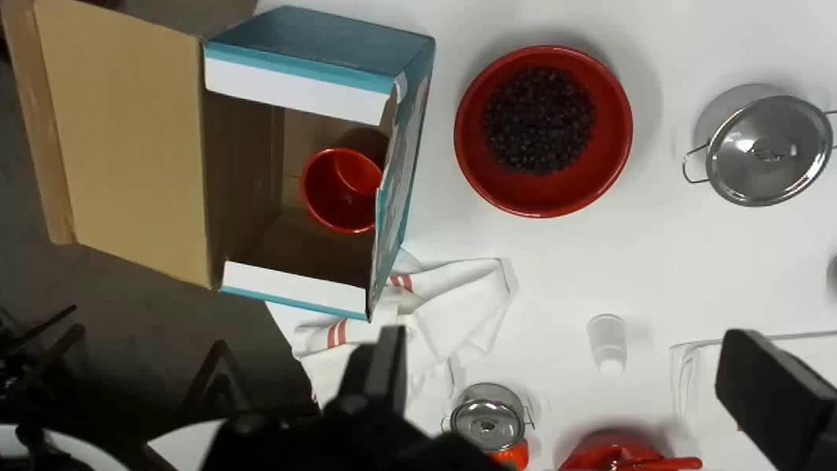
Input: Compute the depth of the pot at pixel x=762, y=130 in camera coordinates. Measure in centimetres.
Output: 49cm.
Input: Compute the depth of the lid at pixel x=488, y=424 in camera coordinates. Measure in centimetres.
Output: 78cm.
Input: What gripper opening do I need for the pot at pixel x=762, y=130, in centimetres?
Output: 11cm.
